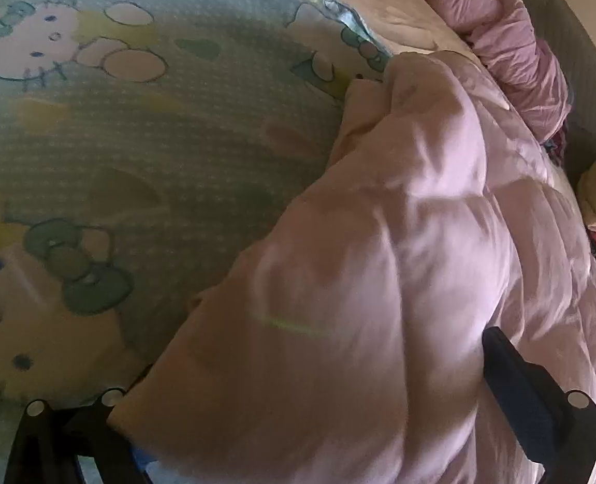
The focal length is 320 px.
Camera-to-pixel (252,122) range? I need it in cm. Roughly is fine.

It's 16 cm away.

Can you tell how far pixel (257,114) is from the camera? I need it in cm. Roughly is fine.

Close to 16 cm.

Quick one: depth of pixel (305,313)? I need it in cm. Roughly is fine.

I'd say 7 cm.

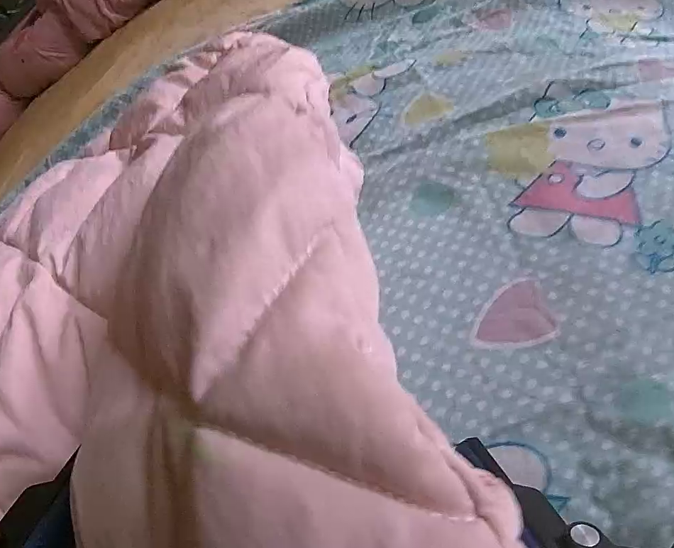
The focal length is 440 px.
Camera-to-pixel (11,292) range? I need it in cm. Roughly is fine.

It's 13 cm away.

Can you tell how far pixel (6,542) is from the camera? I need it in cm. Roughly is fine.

Close to 5 cm.

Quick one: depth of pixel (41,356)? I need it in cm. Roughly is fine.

I'd say 10 cm.

